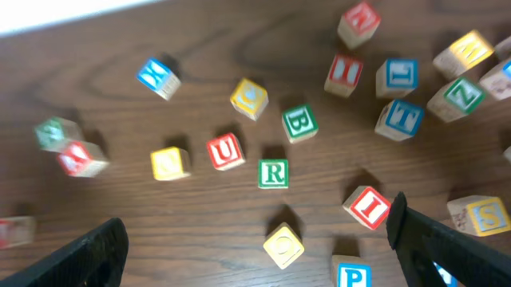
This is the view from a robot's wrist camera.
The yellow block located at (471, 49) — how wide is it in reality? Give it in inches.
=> Approx. 1.3 inches.
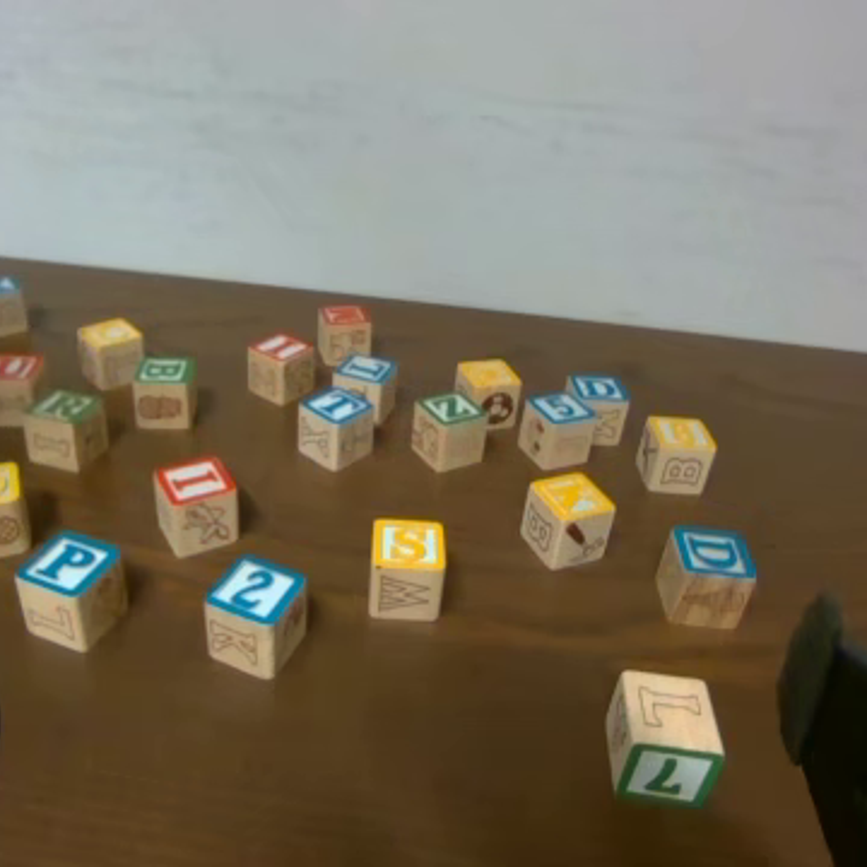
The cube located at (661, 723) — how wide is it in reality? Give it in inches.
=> Approx. 1.4 inches.
